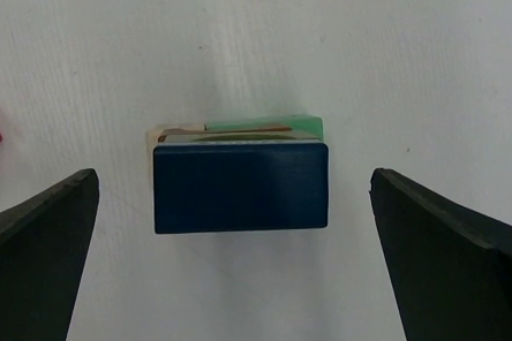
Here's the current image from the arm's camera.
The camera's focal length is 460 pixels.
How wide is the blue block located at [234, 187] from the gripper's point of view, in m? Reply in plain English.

Edge to edge, the blue block located at [234, 187] spans 0.030m.

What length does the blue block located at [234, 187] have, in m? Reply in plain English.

Based on the photo, the length of the blue block located at [234, 187] is estimated at 0.058m.

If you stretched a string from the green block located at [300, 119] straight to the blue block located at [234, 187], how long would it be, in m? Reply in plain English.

The direct distance between the green block located at [300, 119] and the blue block located at [234, 187] works out to 0.105m.

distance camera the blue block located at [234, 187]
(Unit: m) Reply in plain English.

The distance from the camera to the blue block located at [234, 187] is 0.152m.

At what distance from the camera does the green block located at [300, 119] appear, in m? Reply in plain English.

Seen from the camera, the green block located at [300, 119] lies at a depth of 0.248m.

